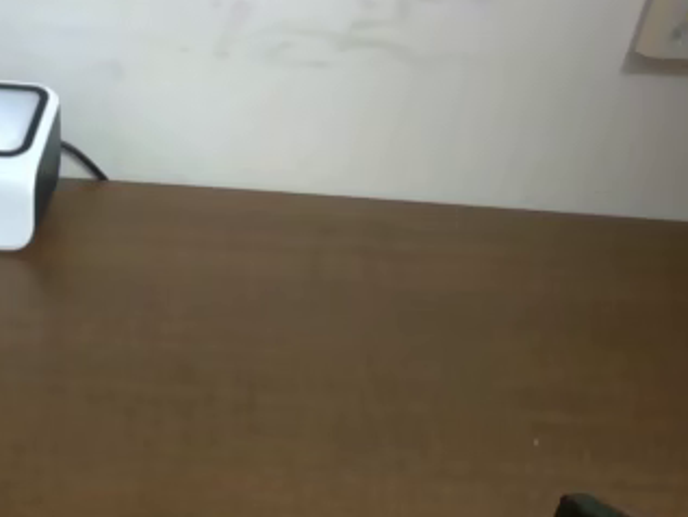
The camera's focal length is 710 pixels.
how far away is point (647, 172) from the camera in this shot
In cm, please. Just the number.
Answer: 68.3
Measure point (174, 120) to point (411, 118), straight line. In cm, please. Just the number.
Answer: 20.2
Who's farther from the camera here, point (14, 455) or point (485, 172)?
Answer: point (485, 172)
I want to know how far point (174, 120) is from the camera. In cm, please. Just the number.
Answer: 59.2
I'd like the distance from the camera to point (222, 200). In cm, please. Just the number.
Answer: 60.3
how far away is point (268, 29) from the camera in this shot
In cm, please. Just the number.
Answer: 56.9
What's the camera's distance to point (411, 118), in cm? Just the number.
Answer: 62.5
